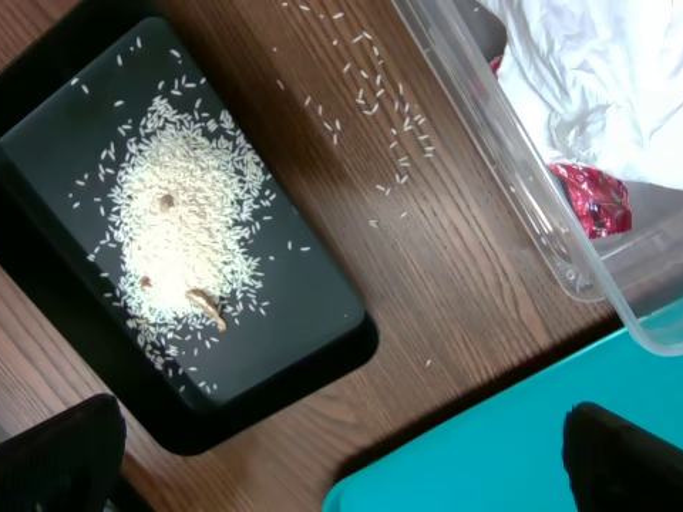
The direct distance between the point at column 559, row 297 and the black tray near column 315, row 306 works out to 176 mm.
The direct distance between the point at column 64, row 162 and the point at column 246, row 485 works out to 291 mm.
The direct distance between the point at column 581, row 215 and the point at column 515, row 263 works out to 53 mm.
The direct distance between the point at column 370, row 452 and the point at column 137, row 367 works out to 196 mm.
Relative to the camera, the black tray near column 315, row 306 sits at a depth of 338 mm.
The camera is separated from the point at column 581, row 215 by 295 mm.
